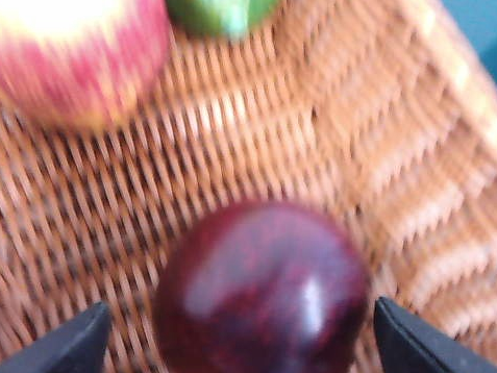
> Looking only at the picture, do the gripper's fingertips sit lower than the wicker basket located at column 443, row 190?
Yes
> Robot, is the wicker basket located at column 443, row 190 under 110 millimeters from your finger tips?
Yes
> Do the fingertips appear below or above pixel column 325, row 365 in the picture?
Above
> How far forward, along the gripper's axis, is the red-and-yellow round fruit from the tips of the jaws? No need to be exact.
Approx. 39 millimeters
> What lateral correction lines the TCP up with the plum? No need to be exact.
Right 3 millimeters
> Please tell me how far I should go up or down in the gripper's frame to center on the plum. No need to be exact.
Up 6 millimeters
